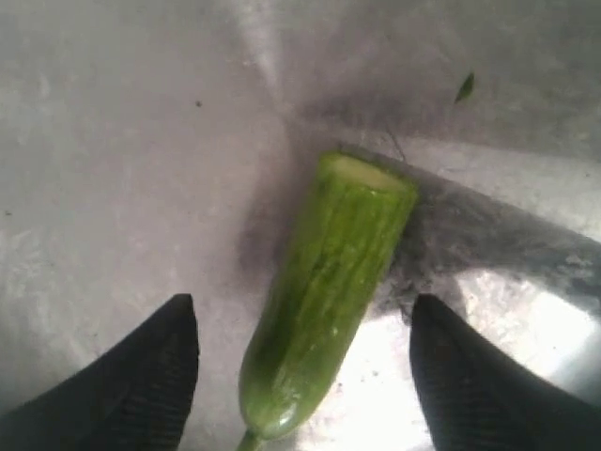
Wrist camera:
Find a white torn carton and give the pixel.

Not found.

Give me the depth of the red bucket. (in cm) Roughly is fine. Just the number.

Red bucket not visible.

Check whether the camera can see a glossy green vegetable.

Yes.

